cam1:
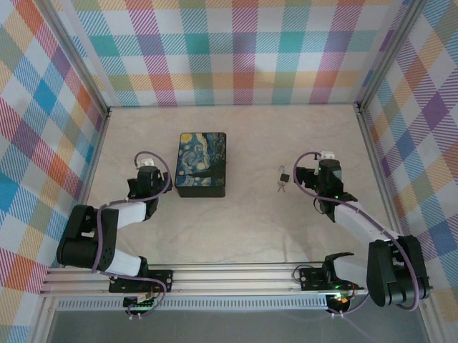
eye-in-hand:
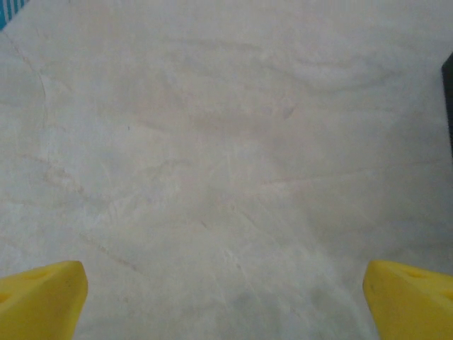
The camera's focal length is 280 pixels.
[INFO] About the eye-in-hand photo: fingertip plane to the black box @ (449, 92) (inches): 4.3
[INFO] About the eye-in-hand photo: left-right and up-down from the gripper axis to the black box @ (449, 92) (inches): 5.6 right, 1.6 up
